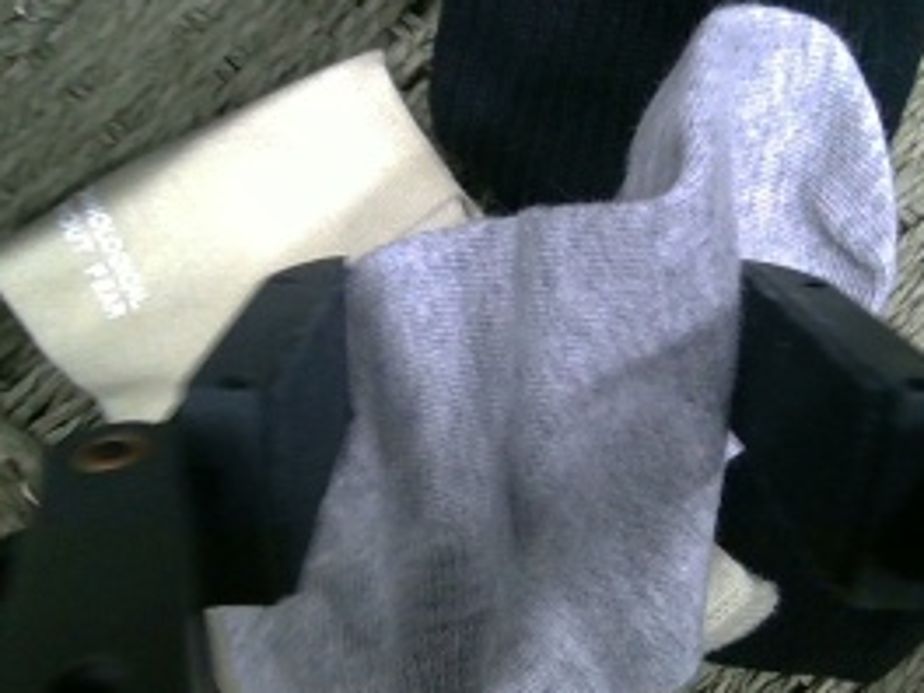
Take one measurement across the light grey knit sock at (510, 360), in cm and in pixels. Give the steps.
True size ~ 5.2 cm
Opposite edges: (352, 281), (724, 468)
Size in pixels = sqrt((724 - 352)**2 + (468 - 281)**2) = 416 px
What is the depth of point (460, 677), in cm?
10.9
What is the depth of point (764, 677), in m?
0.166
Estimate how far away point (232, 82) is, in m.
0.145
